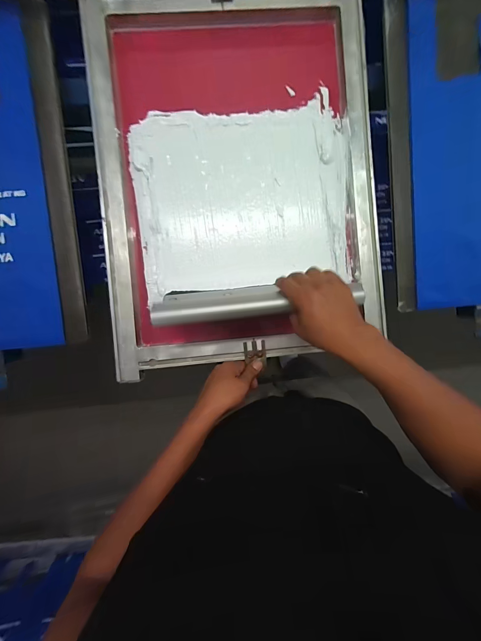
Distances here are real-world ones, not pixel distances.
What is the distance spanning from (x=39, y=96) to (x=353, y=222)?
0.60 metres

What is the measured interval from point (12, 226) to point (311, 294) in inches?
21.88

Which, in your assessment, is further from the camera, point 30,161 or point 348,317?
point 30,161

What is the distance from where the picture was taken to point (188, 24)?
1.662ft

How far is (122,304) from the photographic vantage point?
503mm

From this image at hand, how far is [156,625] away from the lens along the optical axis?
0.25m

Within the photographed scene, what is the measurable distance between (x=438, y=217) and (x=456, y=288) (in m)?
0.17

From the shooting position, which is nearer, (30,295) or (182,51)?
(182,51)

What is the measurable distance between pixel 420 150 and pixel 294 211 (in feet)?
1.16

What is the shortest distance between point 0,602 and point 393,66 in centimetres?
222.4

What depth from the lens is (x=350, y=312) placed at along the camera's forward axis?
348 millimetres

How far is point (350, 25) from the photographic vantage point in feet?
1.62

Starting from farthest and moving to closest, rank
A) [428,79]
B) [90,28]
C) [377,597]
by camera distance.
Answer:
[428,79], [90,28], [377,597]

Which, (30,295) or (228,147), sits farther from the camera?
(30,295)

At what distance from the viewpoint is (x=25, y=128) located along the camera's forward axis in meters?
0.56

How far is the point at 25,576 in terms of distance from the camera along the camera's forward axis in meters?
1.32

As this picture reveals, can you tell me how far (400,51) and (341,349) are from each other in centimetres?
59.5

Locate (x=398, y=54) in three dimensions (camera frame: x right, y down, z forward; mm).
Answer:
(298, -498, 525)

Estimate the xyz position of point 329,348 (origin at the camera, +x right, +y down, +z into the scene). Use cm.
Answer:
(11.0, 3.5, 35.2)

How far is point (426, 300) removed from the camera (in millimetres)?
670

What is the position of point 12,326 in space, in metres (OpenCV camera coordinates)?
(-0.444, 0.012, 0.585)

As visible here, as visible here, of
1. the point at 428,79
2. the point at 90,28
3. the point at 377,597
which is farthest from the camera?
the point at 428,79

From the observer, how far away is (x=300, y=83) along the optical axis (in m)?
0.52
